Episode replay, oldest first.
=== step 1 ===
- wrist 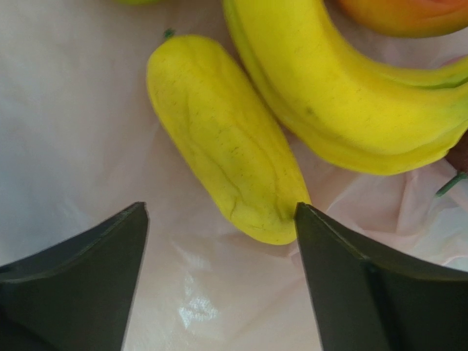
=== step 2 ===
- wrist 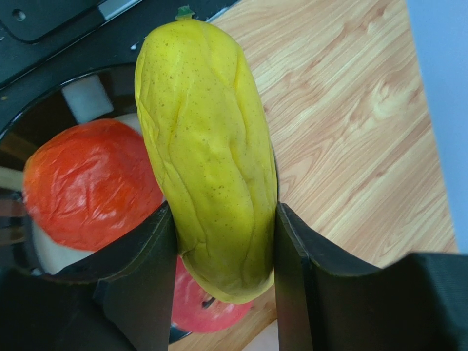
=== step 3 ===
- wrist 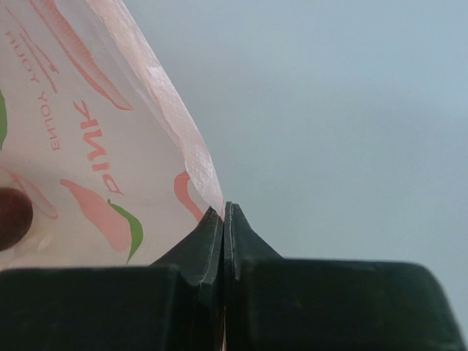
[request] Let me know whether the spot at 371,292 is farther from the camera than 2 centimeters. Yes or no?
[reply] Yes
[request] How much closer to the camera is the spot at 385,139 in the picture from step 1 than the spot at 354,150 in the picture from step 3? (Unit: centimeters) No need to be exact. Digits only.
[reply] 23
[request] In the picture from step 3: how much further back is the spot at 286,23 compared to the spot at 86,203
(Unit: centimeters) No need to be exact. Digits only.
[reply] 5
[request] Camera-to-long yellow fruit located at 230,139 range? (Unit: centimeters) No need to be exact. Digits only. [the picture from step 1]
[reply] 14
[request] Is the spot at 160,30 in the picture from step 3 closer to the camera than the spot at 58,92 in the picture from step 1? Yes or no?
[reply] No
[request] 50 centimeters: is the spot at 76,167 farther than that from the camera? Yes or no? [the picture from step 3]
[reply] No
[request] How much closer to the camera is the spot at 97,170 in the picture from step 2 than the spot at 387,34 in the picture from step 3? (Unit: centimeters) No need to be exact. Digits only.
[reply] 17
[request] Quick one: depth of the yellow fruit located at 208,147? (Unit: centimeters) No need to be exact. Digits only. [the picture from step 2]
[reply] 11
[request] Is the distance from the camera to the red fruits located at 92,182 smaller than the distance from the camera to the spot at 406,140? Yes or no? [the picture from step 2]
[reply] Yes
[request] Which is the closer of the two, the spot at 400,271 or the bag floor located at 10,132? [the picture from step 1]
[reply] spot at 400,271
